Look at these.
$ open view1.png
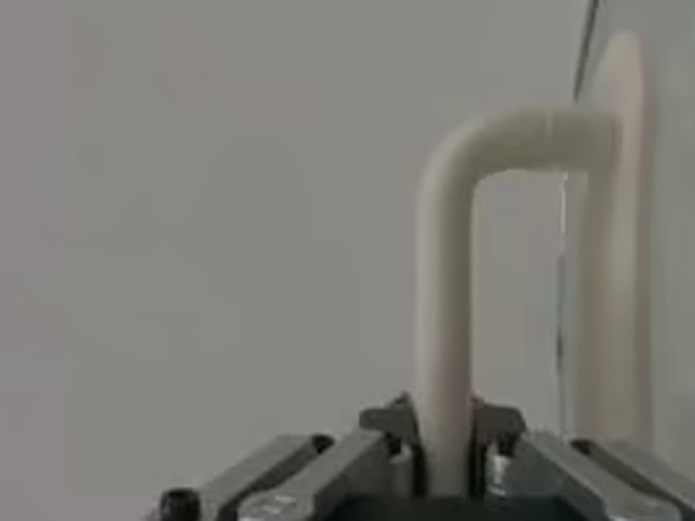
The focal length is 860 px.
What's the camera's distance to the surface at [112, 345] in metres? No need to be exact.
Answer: Depth: 0.59 meters.
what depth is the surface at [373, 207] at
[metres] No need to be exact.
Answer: 0.56 meters from the camera.
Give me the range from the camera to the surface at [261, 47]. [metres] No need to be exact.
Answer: 0.56 meters from the camera.
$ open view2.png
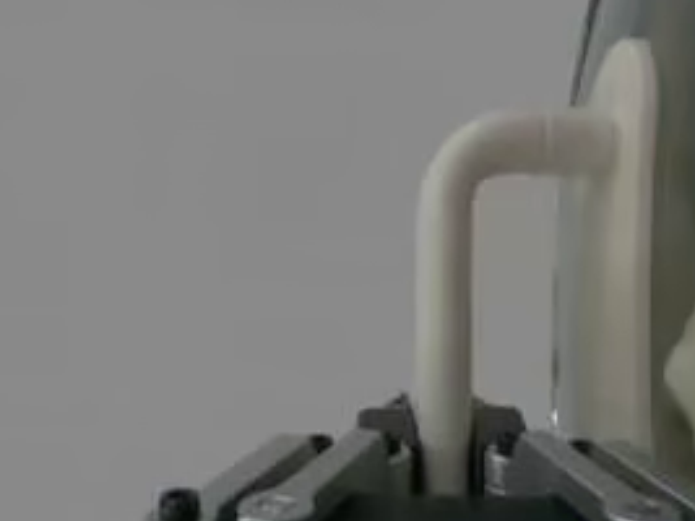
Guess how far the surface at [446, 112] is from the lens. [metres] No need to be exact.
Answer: Its depth is about 0.52 meters.
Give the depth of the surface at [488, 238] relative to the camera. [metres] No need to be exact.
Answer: Maybe 0.54 meters.
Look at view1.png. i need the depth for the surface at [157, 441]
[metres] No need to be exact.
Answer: Looks like 0.60 meters.
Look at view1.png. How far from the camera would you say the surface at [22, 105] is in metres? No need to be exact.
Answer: Depth: 0.57 meters.
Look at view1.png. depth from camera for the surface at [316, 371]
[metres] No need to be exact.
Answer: Its depth is about 0.58 meters.
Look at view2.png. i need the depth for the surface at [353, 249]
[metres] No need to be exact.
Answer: About 0.53 meters.
